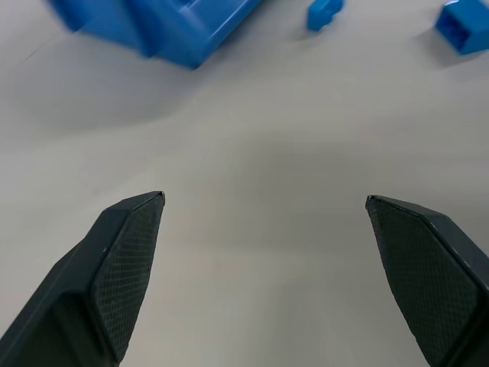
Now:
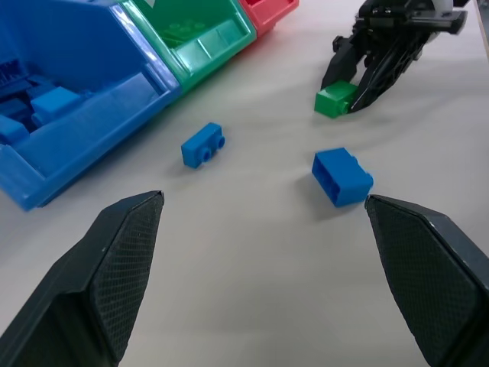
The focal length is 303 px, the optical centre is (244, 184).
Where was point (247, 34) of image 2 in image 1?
out of view
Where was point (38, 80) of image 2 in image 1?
out of view
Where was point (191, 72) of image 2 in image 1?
out of view
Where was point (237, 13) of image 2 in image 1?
out of view
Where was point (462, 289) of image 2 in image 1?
on the gripper
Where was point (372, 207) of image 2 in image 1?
on the gripper
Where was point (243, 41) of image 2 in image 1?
out of view
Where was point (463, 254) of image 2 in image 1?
on the gripper
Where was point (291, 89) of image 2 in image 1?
out of view
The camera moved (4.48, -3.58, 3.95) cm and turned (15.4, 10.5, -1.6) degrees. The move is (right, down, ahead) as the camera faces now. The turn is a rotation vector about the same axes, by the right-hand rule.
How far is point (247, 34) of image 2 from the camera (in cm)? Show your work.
Match in image 1: out of view, so can't triangulate
Depth ≈ 29.3 cm
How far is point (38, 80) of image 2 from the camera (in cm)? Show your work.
Match in image 1: out of view, so can't triangulate
Depth ≈ 25.7 cm
